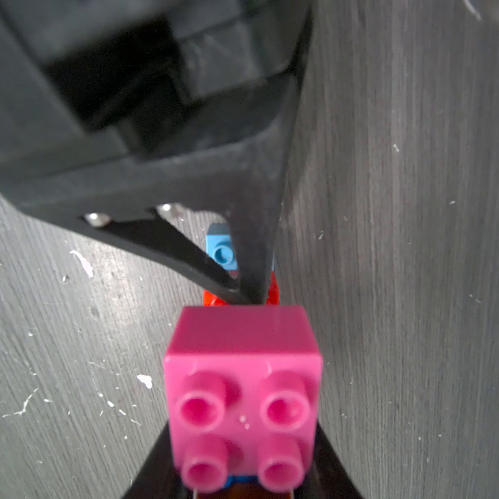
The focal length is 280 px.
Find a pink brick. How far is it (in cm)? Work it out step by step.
Location: (243, 361)
Edges: (167, 399), (317, 398)
Size in pixels = √((317 − 167)² + (399 − 398)²) = 150 px
Physical size ≈ 3.0 cm
Distance = focal length × physical size / size in pixels = 280 × 3.0 / 150 = 5.6 cm
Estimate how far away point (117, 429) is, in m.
0.18
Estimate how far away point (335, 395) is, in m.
0.17
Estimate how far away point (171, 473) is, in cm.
6.1
